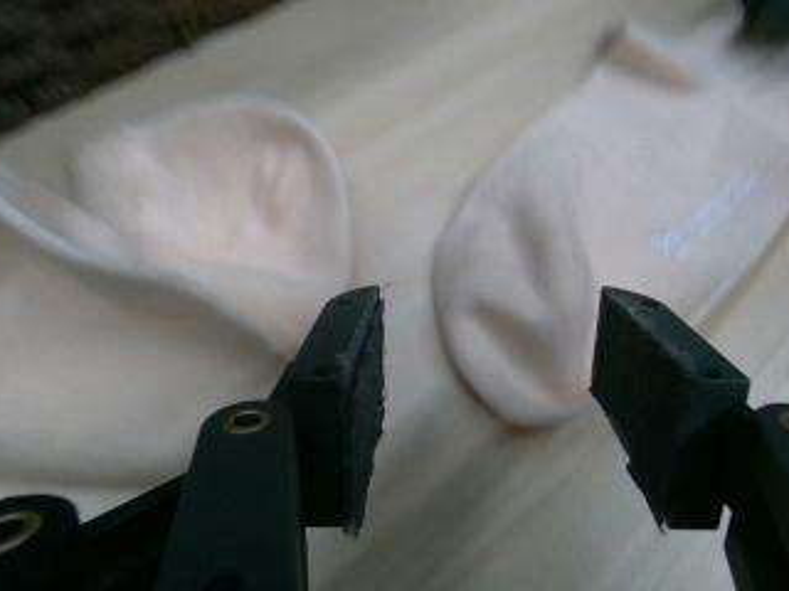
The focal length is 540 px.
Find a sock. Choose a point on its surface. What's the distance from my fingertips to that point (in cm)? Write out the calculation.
Where the fingertips would meet: at (489, 331), depth ≈ 11.4 cm
Sock: at (642, 190), depth ≈ 17.0 cm
Ahead = object depth − fingertip depth = 17.0 − 11.4 = 5.6 cm
Right of the fingertips ≈ 5.4 cm
Down from the fingertips ≈ -4.1 cm
Distance = √(ahead² + right² + down²) = √(5.6² + 5.4² + (-4.1)²) = 8.8 cm
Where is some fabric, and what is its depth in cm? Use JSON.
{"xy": [92, 343], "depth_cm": 12.4}
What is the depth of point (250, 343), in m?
0.116
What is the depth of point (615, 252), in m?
0.158
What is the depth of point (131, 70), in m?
0.173
